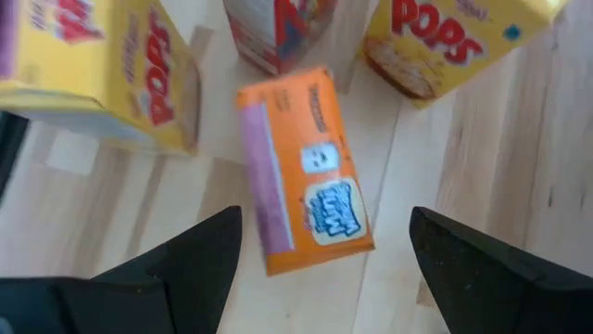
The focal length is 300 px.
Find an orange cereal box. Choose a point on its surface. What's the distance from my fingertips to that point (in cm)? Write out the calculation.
Where the fingertips would meet: pixel (329, 220), depth ~ 10.9 cm
Orange cereal box: pixel (311, 213), depth ~ 10.5 cm
Ahead = object depth - fingertip depth = 10.5 - 10.9 = -0.4 cm
Right of the fingertips ~ -0.6 cm
Down from the fingertips ~ -0.3 cm
Straight-line distance = sqrt(ahead**2 + right**2 + down**2) = sqrt((-0.4)**2 + (-0.6)**2 + (-0.3)**2) = 0.8 cm
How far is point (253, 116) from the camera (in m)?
0.11
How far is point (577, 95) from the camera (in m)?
0.25
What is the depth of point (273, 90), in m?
0.11
